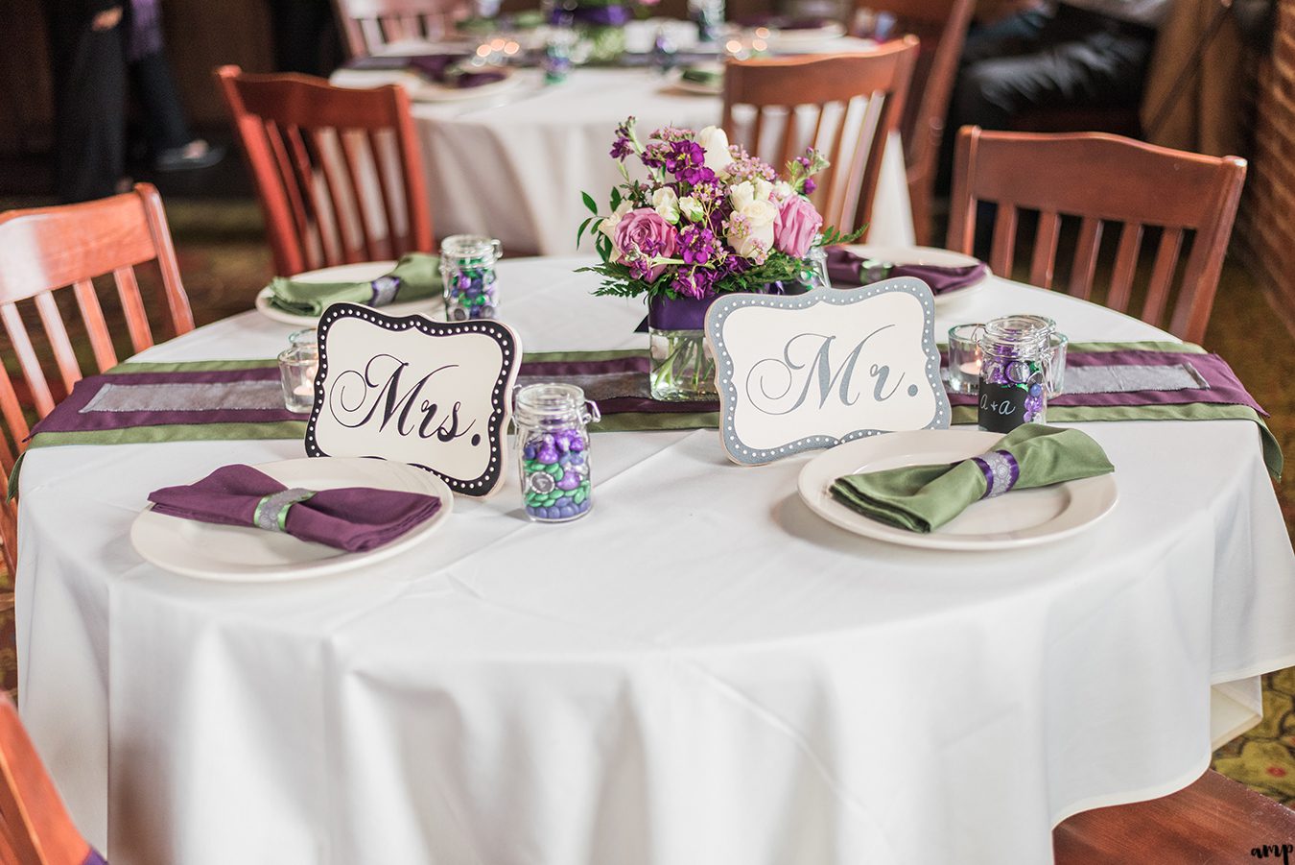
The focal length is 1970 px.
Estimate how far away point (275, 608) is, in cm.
155.6
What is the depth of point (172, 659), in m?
1.57
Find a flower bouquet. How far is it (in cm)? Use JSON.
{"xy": [703, 241], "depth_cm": 179.5}
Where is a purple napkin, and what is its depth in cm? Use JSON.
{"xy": [302, 517], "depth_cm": 162.3}
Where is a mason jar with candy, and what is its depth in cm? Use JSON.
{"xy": [554, 450], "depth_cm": 164.8}
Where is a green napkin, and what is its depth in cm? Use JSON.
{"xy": [969, 479], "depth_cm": 163.7}
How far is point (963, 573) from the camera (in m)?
1.57
